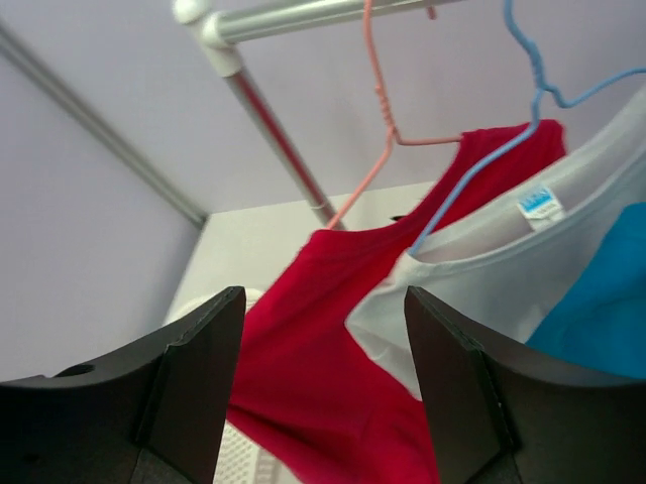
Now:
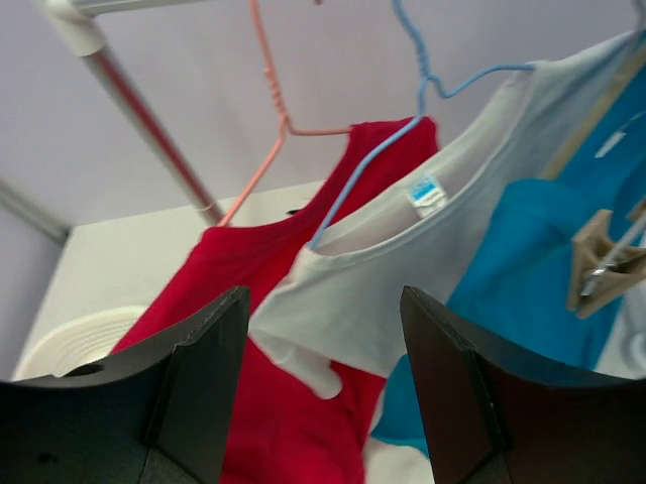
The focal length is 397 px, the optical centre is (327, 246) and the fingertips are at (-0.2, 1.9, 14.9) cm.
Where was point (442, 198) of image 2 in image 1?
[558, 211]
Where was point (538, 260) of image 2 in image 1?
out of view
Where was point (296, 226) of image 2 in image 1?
[398, 232]
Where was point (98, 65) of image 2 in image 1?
[236, 83]
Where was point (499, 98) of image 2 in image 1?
[638, 102]
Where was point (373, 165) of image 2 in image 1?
[483, 174]
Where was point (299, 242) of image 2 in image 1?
[401, 247]
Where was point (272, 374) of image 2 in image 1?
[369, 368]
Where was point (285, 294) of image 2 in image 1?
[383, 296]
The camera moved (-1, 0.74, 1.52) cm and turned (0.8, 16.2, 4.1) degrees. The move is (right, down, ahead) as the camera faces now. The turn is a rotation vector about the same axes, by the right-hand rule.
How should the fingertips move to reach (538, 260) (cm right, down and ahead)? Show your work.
In image 1: out of view, so can't triangulate
Estimated depth: about 23.7 cm
Right of the camera = (x - centre x) * depth / focal length = (538 - 327) * 23.7 / 397 = 12.6 cm
Down from the camera = (y - centre y) * depth / focal length = (260 - 246) * 23.7 / 397 = 0.8 cm
From the fingertips = (right, down, depth) - fingertips = (12.6, 0.8, 23.7) - (-0.2, 1.9, 14.9) = (12.8, -1.1, 8.8) cm
Between the fingers? no
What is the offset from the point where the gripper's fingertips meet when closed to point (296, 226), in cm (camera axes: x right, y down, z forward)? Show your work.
In image 1: (398, 232)
Lens distortion: small
With the camera's turn undone = (398, 232) rotated by (-0.8, -16.2, -4.1) degrees = (284, 237)
Parallax in x = 284 - 296 = -12 px
Pixels from centre = 284 - 327 = -43 px
Depth = (focal length * move right - pixels from centre * move ahead) / parallax = (397 * (-1) - (-43) * 1.52) / (-12) = (-397 - (-65.36)) / (-12) = -331.64 / (-12) = 27.6 cm
Right of the camera = (x - centre x) * depth / focal length = (296 - 327) * 27.6 / 397 = -2.2 cm
Down from the camera = (y - centre y) * depth / focal length = (226 - 246) * 27.6 / 397 = -1.4 cm
From the fingertips = (right, down, depth) - fingertips = (-2.2, -1.4, 27.6) - (-0.2, 1.9, 14.9) = (-2.0, -3.3, 12.7) cm
Between the fingers? no
